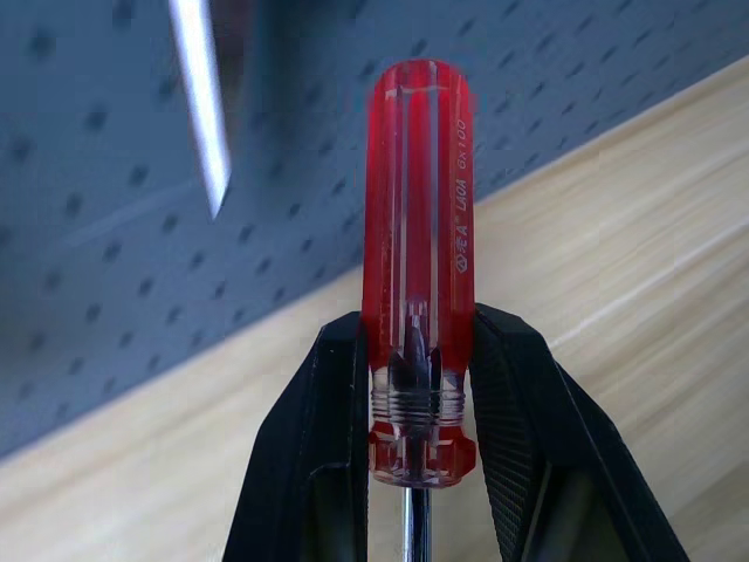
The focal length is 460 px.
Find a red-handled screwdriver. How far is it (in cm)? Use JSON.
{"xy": [417, 307], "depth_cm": 9.0}
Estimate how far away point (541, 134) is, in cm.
25.9
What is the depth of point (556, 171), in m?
0.294
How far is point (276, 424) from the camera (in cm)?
6.7
